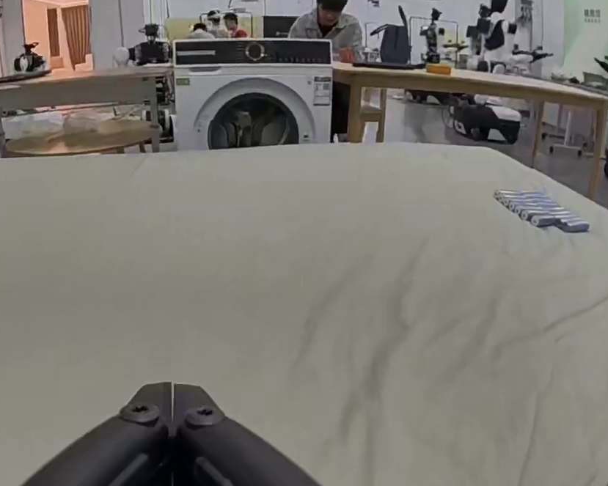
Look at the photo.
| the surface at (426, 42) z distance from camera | 625 cm |
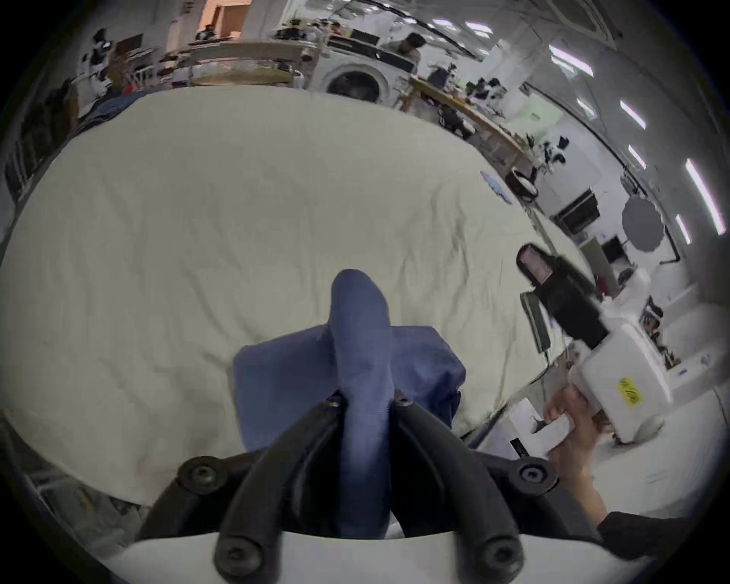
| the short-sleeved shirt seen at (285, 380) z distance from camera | 19 cm |
